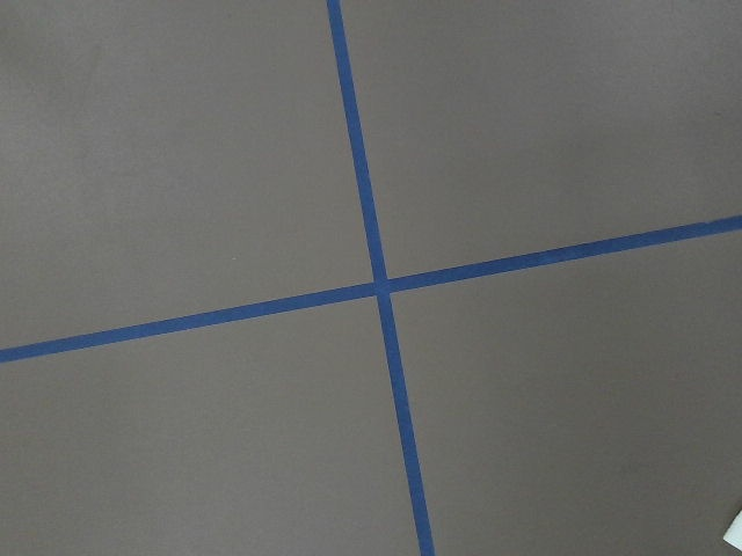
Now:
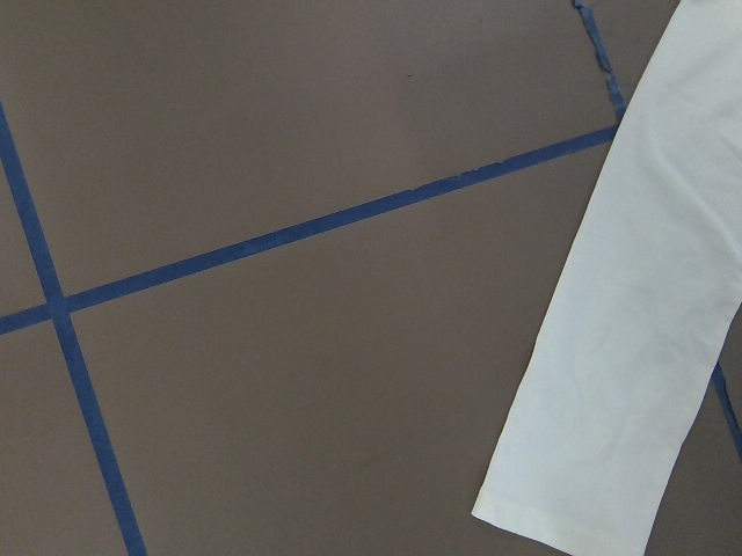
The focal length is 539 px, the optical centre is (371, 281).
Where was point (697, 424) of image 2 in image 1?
out of view
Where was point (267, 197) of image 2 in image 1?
[567, 214]
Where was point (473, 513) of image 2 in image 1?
[725, 537]
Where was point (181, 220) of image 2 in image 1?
[490, 226]
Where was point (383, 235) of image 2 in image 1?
[671, 262]
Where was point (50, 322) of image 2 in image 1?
[374, 298]
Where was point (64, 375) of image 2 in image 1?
[380, 343]
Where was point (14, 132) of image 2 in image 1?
[365, 138]
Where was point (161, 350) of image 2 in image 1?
[459, 335]
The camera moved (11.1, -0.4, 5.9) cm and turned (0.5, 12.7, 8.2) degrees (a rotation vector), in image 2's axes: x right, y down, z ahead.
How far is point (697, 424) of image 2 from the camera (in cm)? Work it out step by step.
Match in image 1: out of view, so can't triangulate
Depth by eye: about 37.1 cm
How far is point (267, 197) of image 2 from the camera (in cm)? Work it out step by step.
Match in image 1: (567, 214)
Lens distortion: small
Corrected for the turn = (567, 214) rotated by (-0.5, -12.7, -8.2) degrees = (430, 204)
Parallax in x = 430 - 267 = 163 px
Pixels from centre = 430 - 371 = 59 px
Depth = (focal length * move right - pixels from centre * move ahead) / parallax = (539 * 11.1 - 59 * 5.9) / 163 = (5982.9 - 348.1) / 163 = 5634.8 / 163 = 34.6 cm
